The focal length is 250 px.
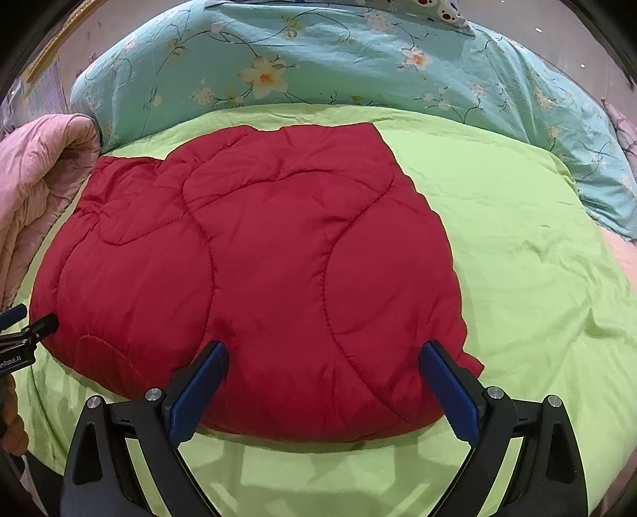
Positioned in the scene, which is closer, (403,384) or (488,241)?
(403,384)

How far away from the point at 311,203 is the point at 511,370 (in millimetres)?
199

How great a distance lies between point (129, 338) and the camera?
110 mm

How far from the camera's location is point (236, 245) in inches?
5.37

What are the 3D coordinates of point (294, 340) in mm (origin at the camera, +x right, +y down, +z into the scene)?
(-14, 33, 113)

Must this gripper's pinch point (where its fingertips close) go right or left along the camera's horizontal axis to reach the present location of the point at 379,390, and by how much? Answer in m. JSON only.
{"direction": "right", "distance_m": 0.026}

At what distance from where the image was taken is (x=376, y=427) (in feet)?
0.349

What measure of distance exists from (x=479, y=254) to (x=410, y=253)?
151 millimetres

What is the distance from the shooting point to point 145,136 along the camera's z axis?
465 mm

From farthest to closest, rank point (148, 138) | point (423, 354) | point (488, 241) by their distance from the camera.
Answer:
1. point (148, 138)
2. point (488, 241)
3. point (423, 354)

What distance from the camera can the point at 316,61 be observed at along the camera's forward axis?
358 millimetres

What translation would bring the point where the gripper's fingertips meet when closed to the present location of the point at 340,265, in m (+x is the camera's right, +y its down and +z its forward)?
(0.008, -0.040, 0.003)

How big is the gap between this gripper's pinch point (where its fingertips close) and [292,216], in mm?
76

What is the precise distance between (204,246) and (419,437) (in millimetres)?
186

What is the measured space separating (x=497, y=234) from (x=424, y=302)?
21.7 centimetres

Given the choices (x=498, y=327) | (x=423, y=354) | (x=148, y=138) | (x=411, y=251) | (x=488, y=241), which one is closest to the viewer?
(x=423, y=354)

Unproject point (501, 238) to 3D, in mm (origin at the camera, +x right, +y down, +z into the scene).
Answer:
(222, -42, 245)

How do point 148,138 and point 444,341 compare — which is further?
point 148,138

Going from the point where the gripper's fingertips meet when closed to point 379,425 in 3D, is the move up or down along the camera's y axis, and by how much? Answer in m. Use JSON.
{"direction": "down", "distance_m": 0.042}

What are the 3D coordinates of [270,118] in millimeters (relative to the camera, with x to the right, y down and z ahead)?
(-113, -333, 449)

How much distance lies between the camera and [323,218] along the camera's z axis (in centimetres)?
14.9

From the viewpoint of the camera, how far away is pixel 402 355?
110mm

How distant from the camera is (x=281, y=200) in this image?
15.8 cm

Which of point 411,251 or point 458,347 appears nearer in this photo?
point 458,347

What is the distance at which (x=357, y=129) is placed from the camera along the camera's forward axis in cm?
25.5

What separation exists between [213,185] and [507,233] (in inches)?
13.25

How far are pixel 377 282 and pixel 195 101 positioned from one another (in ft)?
1.969
